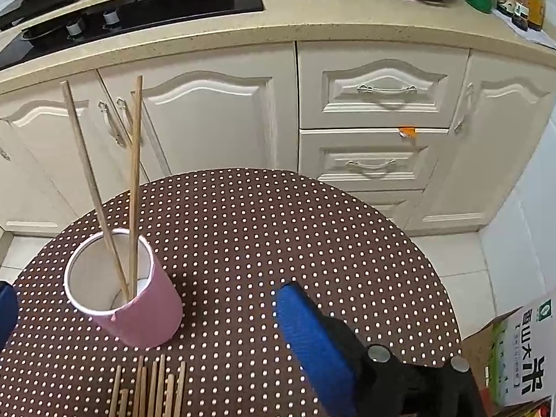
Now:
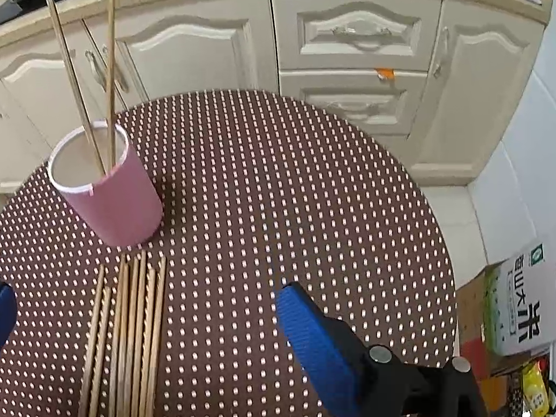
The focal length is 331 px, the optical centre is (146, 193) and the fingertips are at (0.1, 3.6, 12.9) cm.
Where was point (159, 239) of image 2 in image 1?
[179, 342]
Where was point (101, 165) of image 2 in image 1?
[121, 272]
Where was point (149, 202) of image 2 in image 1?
[170, 311]
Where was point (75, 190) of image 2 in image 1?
[96, 312]
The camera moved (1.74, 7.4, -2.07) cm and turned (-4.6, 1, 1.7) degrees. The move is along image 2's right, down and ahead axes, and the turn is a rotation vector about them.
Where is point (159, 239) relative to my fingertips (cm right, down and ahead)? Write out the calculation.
Match in image 1: (179, 342)
Lens distortion: too large to triangulate
Estimated depth ≈ 33.4 cm
Right of the camera = (x − centre x) × depth / focal length = (159 − 146) × 33.4 / 331 = 1.3 cm
Down from the camera = (y − centre y) × depth / focal length = (239 − 193) × 33.4 / 331 = 4.6 cm
From the fingertips = (right, down, depth) − fingertips = (1.3, 4.6, 33.4) − (0.1, 3.6, 12.9) = (1.2, 1.0, 20.5) cm
If I closed now, would that point be between the fingertips? no
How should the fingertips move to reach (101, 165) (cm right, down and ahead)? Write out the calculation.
Match in image 1: (121, 272)
Lens distortion: small
With the camera's turn undone = (121, 272) rotated by (4.6, -1, -1.7) degrees = (118, 245)
Shift in y = 245 − 165 = 80 px
Pixels from centre = 245 − 193 = 52 px
Depth = (focal length × move down − pixels from centre × move ahead) / shift = (331 × 7.4 − 52 × (-2.07)) / 80 = (2449.4 − (-107.64)) / 80 = 2557.04 / 80 = 32.0 cm
Right of the camera = (x − centre x) × depth / focal length = (101 − 146) × 32.0 / 331 = -4.4 cm
Down from the camera = (y − centre y) × depth / focal length = (165 − 193) × 32.0 / 331 = -2.7 cm
From the fingertips = (right, down, depth) − fingertips = (-4.4, -2.7, 32.0) − (0.1, 3.6, 12.9) = (-4.5, -6.3, 19.1) cm
If I closed now, would that point be between the fingertips? no
